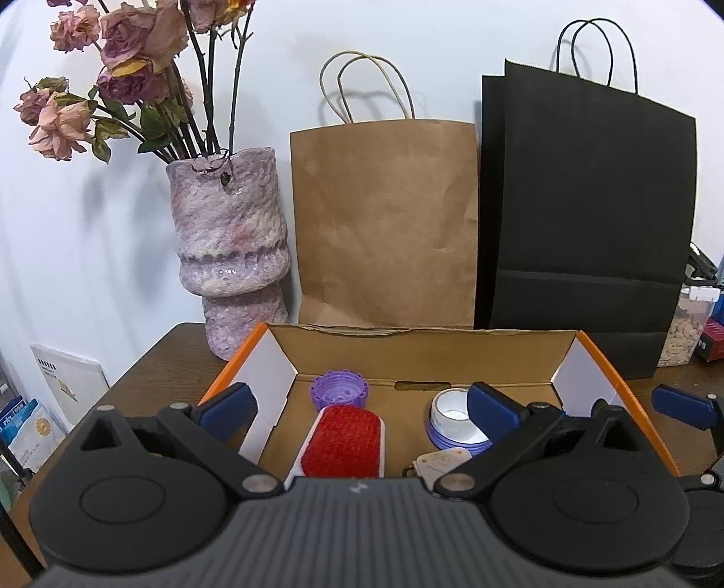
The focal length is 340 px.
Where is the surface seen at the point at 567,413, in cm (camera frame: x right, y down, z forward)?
(20.0, 10.8, 27.0)

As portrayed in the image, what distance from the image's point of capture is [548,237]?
0.28 metres

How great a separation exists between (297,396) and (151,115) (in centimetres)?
33.6

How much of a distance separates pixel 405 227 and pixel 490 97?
0.560 feet

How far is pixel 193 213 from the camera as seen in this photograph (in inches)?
11.57

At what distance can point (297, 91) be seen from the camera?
1.134 feet

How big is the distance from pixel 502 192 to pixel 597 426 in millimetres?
243

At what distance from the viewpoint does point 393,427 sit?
289 millimetres

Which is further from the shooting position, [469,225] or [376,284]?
[376,284]

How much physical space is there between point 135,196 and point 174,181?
0.23m

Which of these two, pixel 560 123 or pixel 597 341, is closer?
pixel 560 123

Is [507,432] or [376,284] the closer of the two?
[507,432]

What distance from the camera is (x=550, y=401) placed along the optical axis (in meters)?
0.29

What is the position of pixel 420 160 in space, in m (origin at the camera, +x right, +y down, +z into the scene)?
(0.059, -0.140, 0.310)

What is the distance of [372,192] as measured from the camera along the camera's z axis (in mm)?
332

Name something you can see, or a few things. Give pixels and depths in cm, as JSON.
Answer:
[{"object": "brown table", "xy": [154, 362], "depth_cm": 37.8}, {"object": "cardboard box", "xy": [420, 336], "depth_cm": 31.6}, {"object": "purple cap", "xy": [338, 390], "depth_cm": 30.4}, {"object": "red brush", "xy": [341, 441], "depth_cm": 20.8}]

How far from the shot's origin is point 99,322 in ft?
1.83

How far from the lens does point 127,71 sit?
16.6 centimetres
